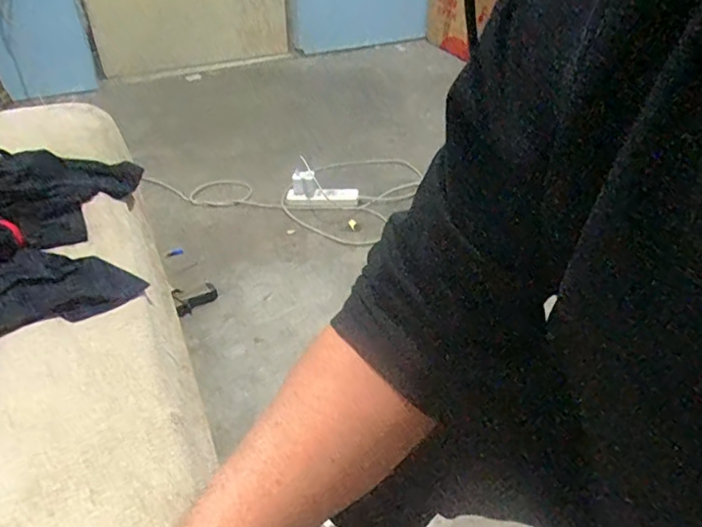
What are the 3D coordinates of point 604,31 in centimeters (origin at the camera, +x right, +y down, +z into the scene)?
(13.5, -12.3, 29.7)

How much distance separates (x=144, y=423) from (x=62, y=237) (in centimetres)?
41.2

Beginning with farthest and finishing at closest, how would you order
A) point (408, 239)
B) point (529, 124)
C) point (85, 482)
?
1. point (85, 482)
2. point (408, 239)
3. point (529, 124)

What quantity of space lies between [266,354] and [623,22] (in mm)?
908

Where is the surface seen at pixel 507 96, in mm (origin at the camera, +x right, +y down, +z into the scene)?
(86, -92, 307)

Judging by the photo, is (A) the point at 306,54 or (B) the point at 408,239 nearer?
(B) the point at 408,239

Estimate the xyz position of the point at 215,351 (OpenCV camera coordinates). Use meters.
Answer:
(-0.266, 0.172, 1.096)

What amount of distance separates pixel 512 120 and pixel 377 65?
5.191 ft

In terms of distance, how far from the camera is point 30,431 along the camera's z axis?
21.29 inches

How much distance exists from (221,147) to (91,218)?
0.631 m

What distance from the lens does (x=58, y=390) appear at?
57.9 cm

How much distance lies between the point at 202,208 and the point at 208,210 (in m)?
0.019

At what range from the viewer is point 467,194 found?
337 millimetres

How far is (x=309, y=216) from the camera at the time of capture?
4.686 ft

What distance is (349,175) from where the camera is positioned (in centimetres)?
154.5

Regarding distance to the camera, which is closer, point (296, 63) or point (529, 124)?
point (529, 124)

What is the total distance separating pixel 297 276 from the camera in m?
1.258

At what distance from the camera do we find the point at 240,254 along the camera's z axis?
1.313 m

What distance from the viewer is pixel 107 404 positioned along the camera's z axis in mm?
576

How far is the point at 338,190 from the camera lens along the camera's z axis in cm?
148.4

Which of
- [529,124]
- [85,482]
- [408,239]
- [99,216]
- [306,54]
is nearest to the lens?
[529,124]

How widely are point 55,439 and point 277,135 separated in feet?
4.207
